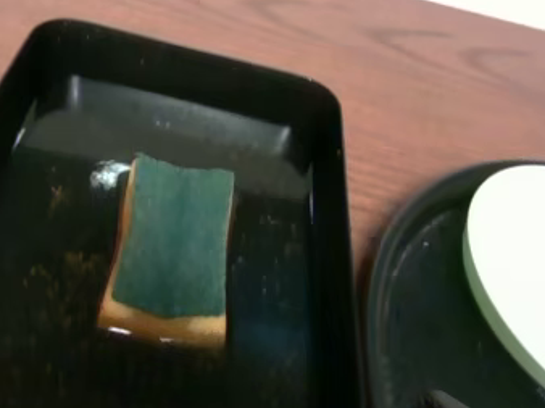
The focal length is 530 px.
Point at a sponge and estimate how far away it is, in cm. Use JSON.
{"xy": [162, 305], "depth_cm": 21.7}
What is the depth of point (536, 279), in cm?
30.6
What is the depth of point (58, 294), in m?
0.239
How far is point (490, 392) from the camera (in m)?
0.256
